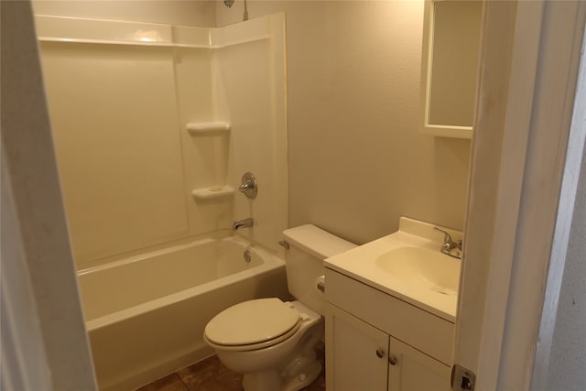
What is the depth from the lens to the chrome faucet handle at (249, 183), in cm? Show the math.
Edges: (248, 171), (248, 198)
True size across the view ~ 17.1 cm
Size in the image = 198 - 171 = 27 px
Focal length ~ 410 px
Depth = focal length * true size / size in the image = 410 * 17.1 / 27 = 259.7 cm
